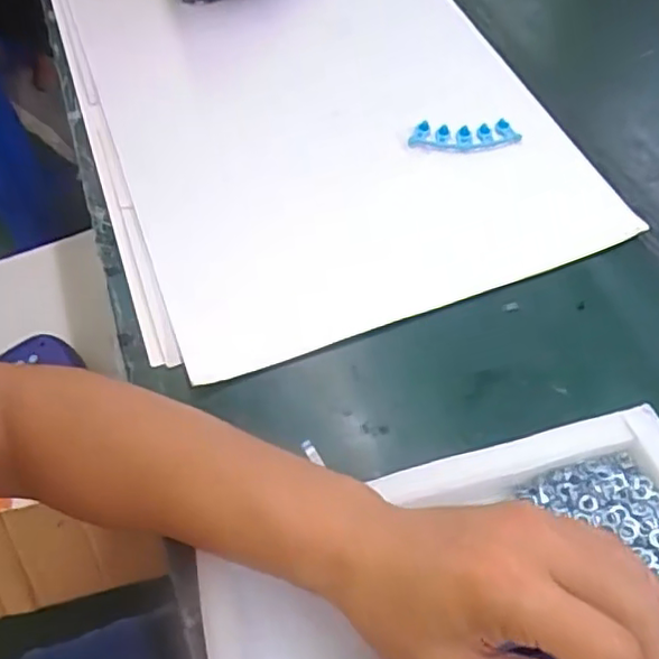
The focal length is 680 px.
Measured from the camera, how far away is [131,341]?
50.5cm

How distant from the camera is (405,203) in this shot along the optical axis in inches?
51.48

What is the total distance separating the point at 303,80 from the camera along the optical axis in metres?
1.052

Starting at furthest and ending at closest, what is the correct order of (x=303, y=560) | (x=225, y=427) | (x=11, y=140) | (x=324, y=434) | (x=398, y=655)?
(x=11, y=140) → (x=324, y=434) → (x=225, y=427) → (x=303, y=560) → (x=398, y=655)

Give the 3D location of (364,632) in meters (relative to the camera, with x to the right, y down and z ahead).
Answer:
(0.016, 0.138, 0.311)

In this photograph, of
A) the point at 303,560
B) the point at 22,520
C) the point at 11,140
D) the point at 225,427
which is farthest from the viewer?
the point at 11,140

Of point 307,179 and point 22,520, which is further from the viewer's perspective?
point 307,179

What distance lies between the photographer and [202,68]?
3.227ft

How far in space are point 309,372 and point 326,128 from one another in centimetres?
74.3

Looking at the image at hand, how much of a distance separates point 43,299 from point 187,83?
2.196ft

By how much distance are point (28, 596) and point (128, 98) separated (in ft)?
2.414

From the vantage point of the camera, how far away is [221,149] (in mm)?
1175

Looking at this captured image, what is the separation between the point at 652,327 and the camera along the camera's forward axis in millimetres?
497

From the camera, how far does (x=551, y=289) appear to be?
506 millimetres

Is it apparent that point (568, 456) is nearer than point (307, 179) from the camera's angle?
Yes

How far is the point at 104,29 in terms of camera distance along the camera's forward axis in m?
0.918

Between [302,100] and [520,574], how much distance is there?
37.85 inches

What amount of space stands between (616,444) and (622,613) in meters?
0.163

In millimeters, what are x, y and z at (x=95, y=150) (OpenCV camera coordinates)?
(-224, -171, 653)

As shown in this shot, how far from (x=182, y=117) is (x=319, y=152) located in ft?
0.813

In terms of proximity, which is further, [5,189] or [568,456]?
[5,189]

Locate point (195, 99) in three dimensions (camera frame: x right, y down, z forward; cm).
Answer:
(-20.7, -35.7, 105.7)

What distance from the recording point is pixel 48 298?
146.2 cm
